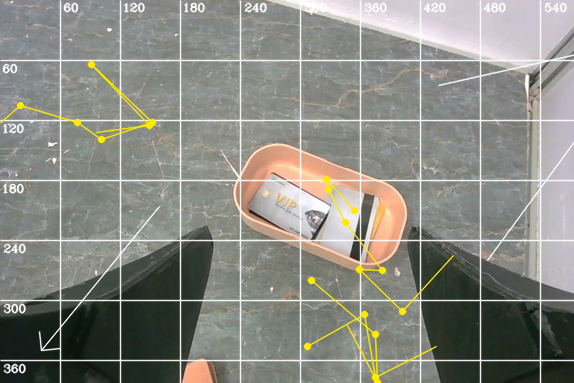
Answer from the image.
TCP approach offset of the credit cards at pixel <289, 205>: 6.7 in
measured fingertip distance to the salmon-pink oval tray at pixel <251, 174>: 10.8 in
